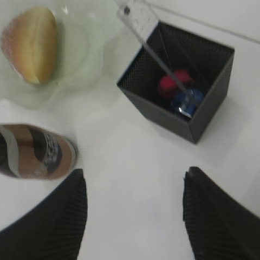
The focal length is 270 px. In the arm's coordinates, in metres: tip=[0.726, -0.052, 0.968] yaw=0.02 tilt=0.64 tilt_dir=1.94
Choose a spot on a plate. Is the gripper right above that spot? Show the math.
Plate: pixel (78, 51)
Where the gripper would land: (170, 168)
Gap right in the image ~ -0.129 m
Gap up in the image ~ 0.166 m
Image right, in the arm's axes = (cos(yaw), sin(yaw)) = (cos(0.02), sin(0.02)) = (1.000, 0.020)
Image up, in the arm's axes = (-sin(yaw), cos(yaw)) = (-0.020, 1.000)
Move = gap right * image right + gap up * image up = -0.129 * (1.000, 0.020) + 0.166 * (-0.020, 1.000) = (-0.132, 0.163) m
Target = tip + move = (0.726, -0.052) + (-0.132, 0.163) = (0.594, 0.111) m
Length of the move = sqrt((-0.132)**2 + 0.163**2) = 0.210 m
Lined up (within 0.02 m)? 0.210 >= 0.02, so no
